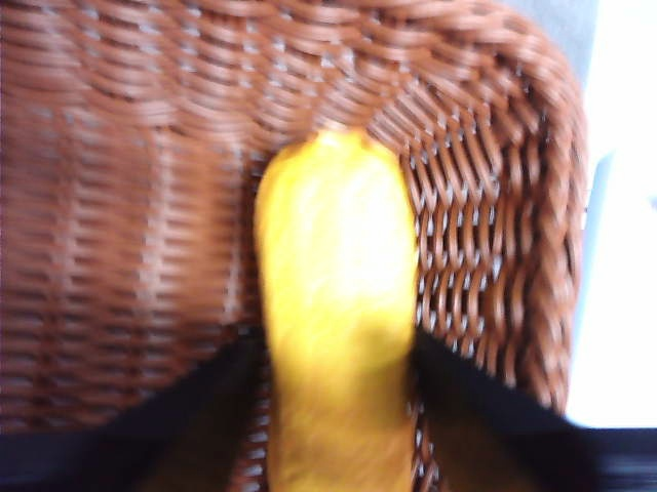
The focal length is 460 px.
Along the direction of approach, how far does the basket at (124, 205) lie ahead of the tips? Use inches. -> About 0.7 inches.
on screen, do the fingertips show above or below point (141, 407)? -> Above.
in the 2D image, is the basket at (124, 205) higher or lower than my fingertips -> Higher.
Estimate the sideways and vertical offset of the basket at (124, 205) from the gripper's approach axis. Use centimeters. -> Left 6.2 centimeters, up 3.5 centimeters.
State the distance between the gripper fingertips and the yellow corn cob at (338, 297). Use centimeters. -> About 2.6 centimeters.
